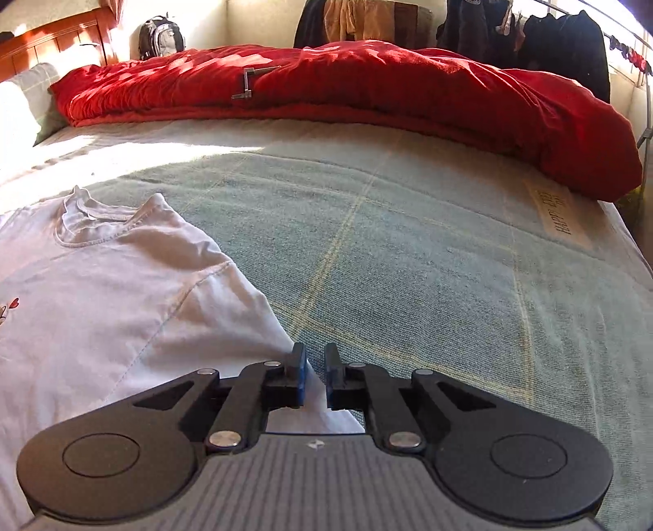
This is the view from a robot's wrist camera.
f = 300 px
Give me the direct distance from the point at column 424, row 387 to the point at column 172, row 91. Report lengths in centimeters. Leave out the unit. 75.3
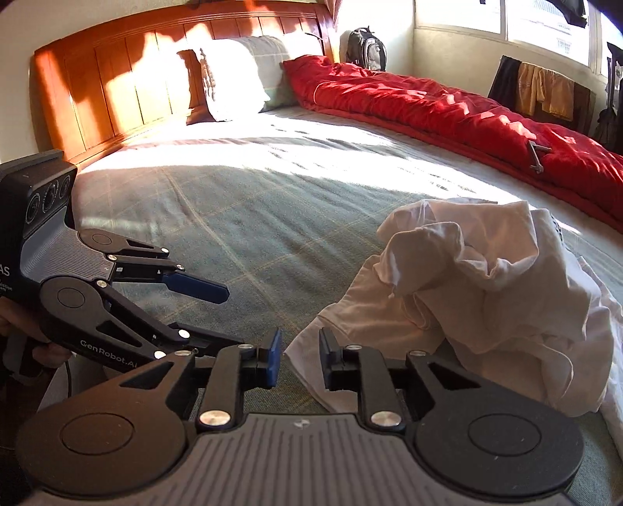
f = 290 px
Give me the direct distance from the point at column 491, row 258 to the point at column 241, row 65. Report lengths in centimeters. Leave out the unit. 116.3
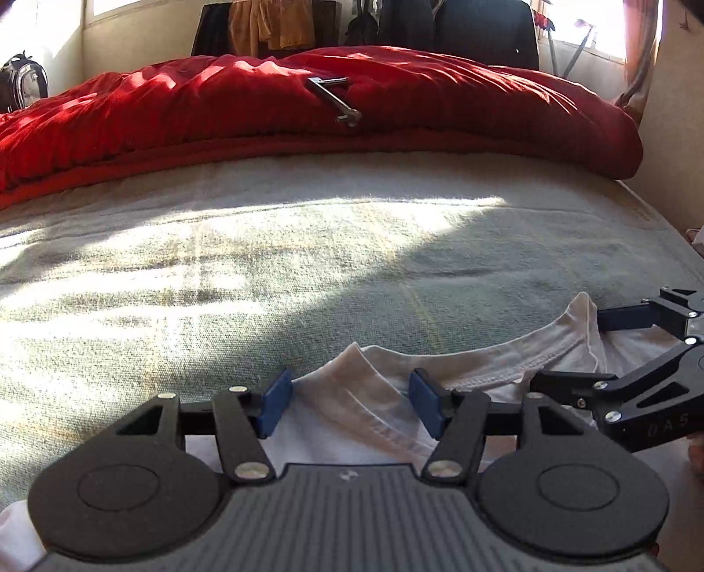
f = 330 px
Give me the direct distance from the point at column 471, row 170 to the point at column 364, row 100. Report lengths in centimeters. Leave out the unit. 17.2
